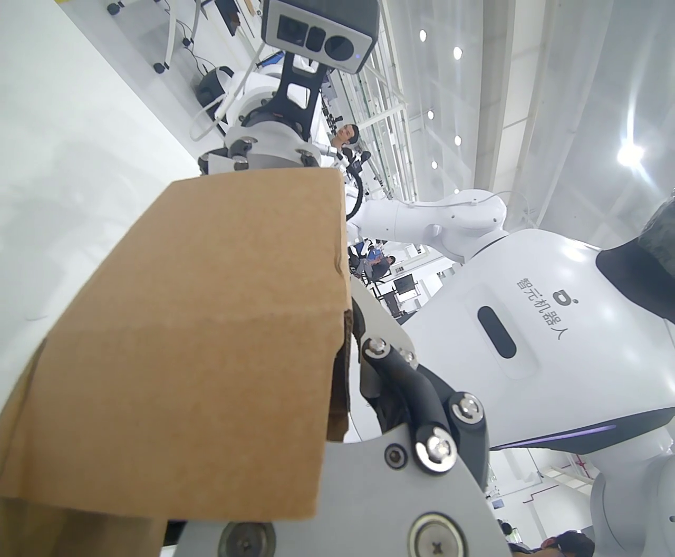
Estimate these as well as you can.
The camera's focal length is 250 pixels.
From the camera's viewpoint, the farther of point (124, 121) and point (598, 477) is point (124, 121).
The camera depth at point (141, 48) is 150.0 cm.
From the camera's viewpoint, the farther of point (508, 348) and point (560, 30) is point (560, 30).
Between point (309, 541) and point (586, 166), the one that comes first in depth is point (309, 541).
The real-world distance between point (508, 348) and point (586, 166) is approximately 515.4 cm.
The 3D distance between point (124, 121) and point (560, 30) comes to 536.3 cm.
